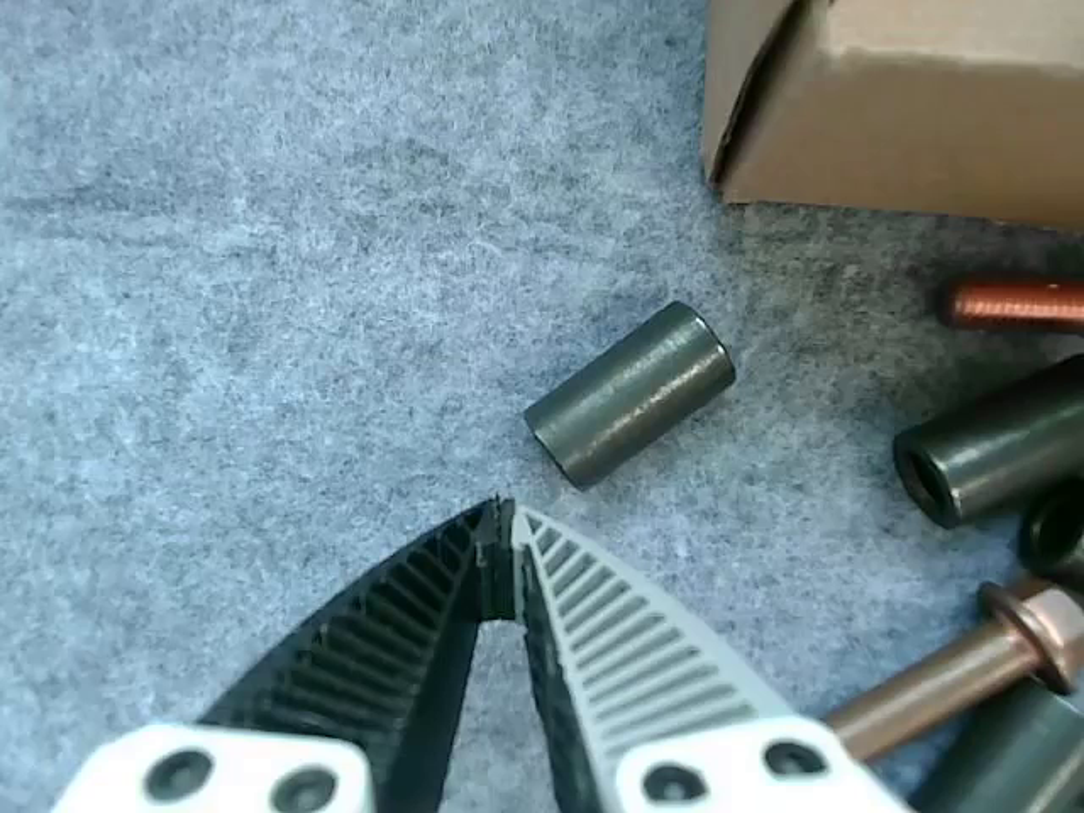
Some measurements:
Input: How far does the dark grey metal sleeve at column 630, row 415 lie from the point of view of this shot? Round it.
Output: 12 centimeters
